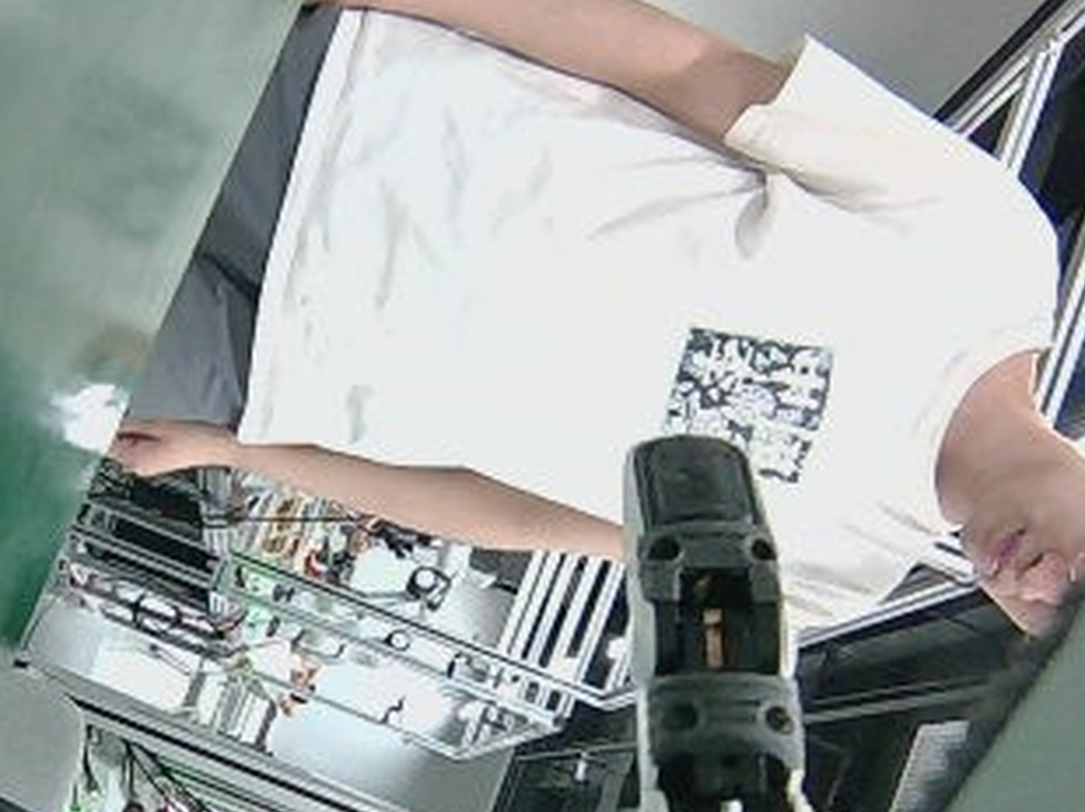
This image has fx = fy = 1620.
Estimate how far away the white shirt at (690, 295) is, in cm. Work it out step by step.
True size ~ 58.5 cm
Opposite edges: (295, 160), (964, 389)
Size in pixels = sqrt((964 - 295)**2 + (389 - 160)**2) = 707 px
Distance from the camera = focal length * true size / size in pixels = 1620 * 58.5 / 707 = 134.0 cm
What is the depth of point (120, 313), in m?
0.213
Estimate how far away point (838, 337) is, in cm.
133.0
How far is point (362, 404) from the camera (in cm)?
137.8
